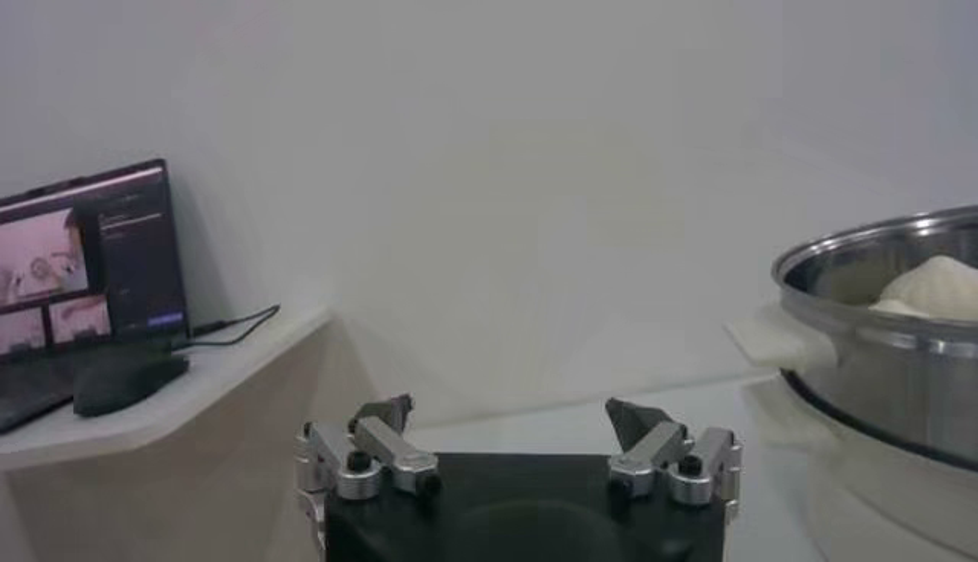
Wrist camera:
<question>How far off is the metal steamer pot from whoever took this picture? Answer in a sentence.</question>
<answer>From the viewpoint of this photo, the metal steamer pot is 25.1 cm away.</answer>
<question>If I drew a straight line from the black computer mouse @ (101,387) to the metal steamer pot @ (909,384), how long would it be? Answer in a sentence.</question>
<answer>The distance separating the black computer mouse @ (101,387) and the metal steamer pot @ (909,384) is roughly 58.9 cm.</answer>
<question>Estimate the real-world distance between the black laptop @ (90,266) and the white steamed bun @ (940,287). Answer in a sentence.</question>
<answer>The actual distance between the black laptop @ (90,266) and the white steamed bun @ (940,287) is close to 93.1 cm.</answer>
